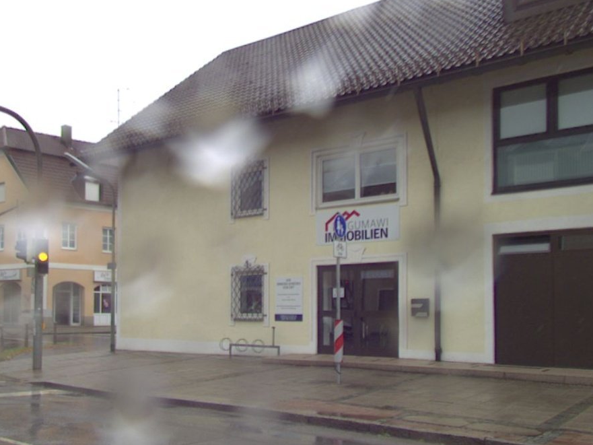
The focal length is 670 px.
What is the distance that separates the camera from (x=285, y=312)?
1704cm

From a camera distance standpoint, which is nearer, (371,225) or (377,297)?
(371,225)

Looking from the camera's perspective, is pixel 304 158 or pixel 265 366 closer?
pixel 265 366

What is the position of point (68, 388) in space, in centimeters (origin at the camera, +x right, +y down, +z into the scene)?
(-427, 300, 1195)

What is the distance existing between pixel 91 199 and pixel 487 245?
33.6m

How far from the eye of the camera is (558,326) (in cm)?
1358

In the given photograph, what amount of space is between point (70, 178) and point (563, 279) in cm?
3658

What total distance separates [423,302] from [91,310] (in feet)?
104

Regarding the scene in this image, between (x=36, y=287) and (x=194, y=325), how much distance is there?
79.9 feet

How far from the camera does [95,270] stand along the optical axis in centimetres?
4250

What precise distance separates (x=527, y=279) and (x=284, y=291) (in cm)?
574

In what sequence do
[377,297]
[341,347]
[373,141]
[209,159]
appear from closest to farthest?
[341,347] → [373,141] → [209,159] → [377,297]

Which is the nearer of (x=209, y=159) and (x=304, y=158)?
(x=304, y=158)

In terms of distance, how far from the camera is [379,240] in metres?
15.8

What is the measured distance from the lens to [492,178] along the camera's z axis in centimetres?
1458

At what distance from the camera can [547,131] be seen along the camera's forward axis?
14.2 metres

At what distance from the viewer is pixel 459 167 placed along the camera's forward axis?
15.0 meters

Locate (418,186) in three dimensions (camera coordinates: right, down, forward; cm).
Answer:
(260, -74, 1545)

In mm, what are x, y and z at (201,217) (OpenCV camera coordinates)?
(-2705, -133, 19020)

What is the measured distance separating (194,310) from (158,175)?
426 cm

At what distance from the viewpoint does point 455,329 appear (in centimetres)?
1460

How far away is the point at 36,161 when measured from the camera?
43005 millimetres

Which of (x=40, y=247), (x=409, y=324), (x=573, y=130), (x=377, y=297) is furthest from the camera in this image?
(x=40, y=247)
